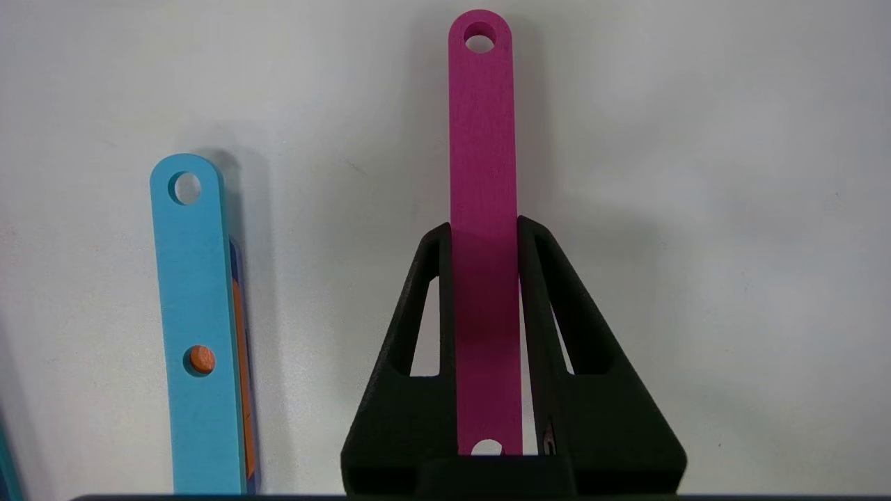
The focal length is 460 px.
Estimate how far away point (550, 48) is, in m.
0.138
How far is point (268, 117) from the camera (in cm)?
13.9
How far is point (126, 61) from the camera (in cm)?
13.9
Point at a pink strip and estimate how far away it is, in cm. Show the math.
Position in the image: (482, 138)
Opposite edges: (451, 233), (517, 231)
Apparent size = √((517 - 451)² + (233 - 231)²) = 66 px
Real size ≈ 1.8 cm
Distance = focal length · real size / apparent size = 460 · 1.8 / 66 = 12.5 cm
